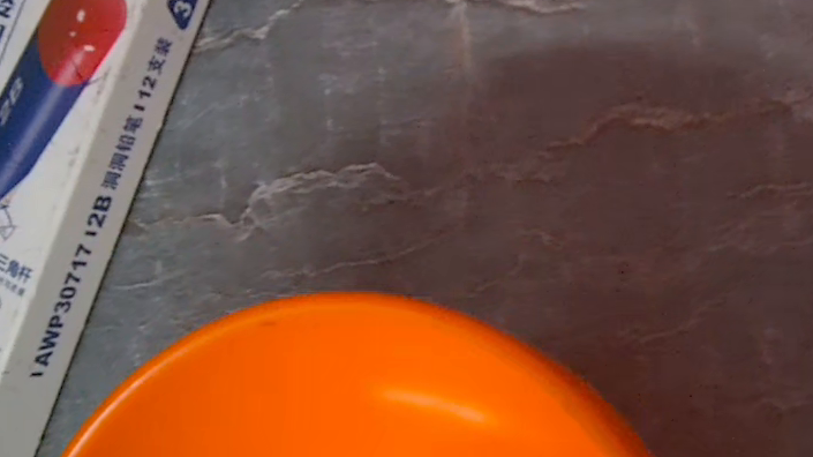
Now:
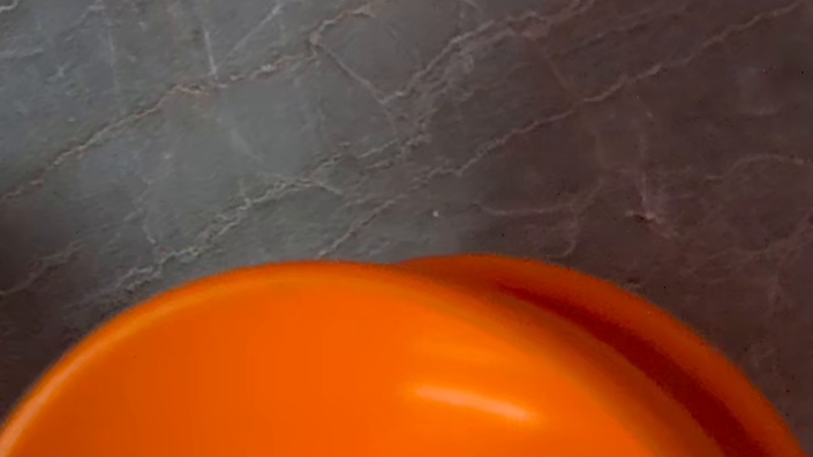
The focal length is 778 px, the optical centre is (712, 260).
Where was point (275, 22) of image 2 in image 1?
out of view
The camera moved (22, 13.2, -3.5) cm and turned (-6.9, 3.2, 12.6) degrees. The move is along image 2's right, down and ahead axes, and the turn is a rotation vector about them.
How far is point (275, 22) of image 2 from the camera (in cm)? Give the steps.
Match in image 1: out of view, so can't triangulate
Depth by eye ~ 17.2 cm
